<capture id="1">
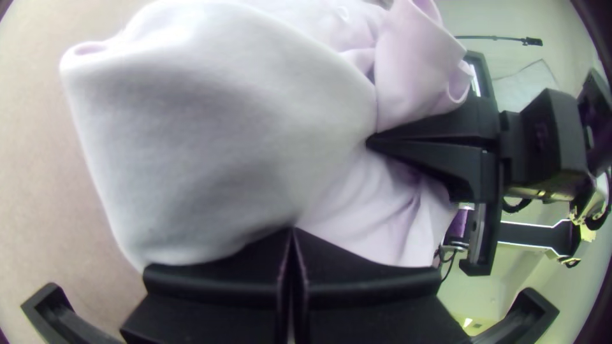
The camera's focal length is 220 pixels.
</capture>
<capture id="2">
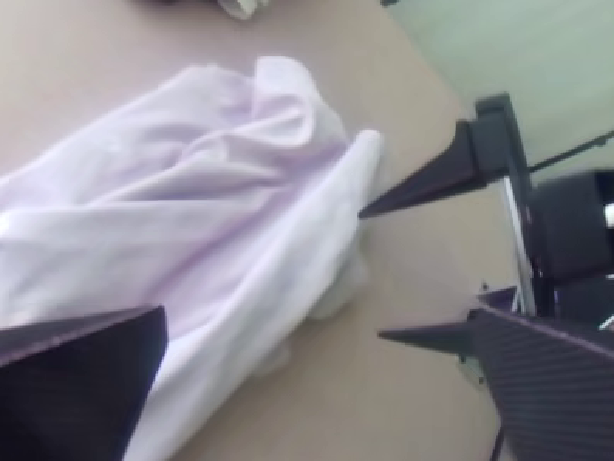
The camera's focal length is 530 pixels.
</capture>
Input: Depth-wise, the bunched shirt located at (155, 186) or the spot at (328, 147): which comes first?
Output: the bunched shirt located at (155, 186)
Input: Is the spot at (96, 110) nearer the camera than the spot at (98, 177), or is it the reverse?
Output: the spot at (98, 177)
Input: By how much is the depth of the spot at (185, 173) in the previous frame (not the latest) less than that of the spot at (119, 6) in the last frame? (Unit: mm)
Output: 305 millimeters
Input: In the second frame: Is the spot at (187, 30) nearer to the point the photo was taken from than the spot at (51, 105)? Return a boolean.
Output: false
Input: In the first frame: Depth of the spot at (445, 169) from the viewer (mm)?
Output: 104 millimeters
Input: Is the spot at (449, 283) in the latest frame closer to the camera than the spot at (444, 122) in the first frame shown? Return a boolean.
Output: false
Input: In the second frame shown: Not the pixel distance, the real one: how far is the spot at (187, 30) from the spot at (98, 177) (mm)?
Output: 180 millimeters
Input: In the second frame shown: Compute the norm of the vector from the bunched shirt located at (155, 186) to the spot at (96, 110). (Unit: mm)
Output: 90 millimeters
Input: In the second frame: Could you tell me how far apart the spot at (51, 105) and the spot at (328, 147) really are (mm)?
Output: 198 millimeters
